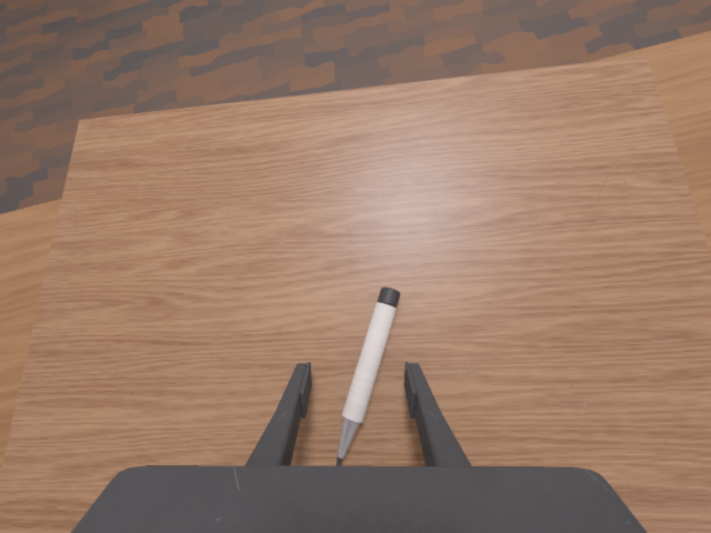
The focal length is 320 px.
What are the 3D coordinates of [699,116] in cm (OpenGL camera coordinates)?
(20.4, 8.9, -19.1)

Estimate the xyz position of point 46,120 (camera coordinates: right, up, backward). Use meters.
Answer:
(-1.082, 0.511, -1.124)

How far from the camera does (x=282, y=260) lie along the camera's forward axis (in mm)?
197

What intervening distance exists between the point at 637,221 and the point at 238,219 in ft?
0.769

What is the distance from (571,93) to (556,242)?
101mm

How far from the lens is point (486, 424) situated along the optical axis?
6.40 inches

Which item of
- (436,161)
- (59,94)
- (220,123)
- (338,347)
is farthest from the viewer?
(59,94)

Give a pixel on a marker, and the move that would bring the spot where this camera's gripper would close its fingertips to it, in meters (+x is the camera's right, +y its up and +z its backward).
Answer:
(367, 368), offset (0.005, 0.004, 0.004)

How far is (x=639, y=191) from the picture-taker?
0.602 feet

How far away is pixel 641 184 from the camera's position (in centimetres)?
18.4

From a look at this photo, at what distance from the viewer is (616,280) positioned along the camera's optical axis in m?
0.173

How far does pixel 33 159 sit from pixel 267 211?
139.3 centimetres

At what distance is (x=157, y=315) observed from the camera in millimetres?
197

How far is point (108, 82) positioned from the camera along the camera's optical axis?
113.6 centimetres

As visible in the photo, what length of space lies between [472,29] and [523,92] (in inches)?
41.93

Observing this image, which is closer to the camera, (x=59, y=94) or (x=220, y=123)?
(x=220, y=123)

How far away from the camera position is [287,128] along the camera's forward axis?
221mm

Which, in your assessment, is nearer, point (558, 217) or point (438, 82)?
point (558, 217)
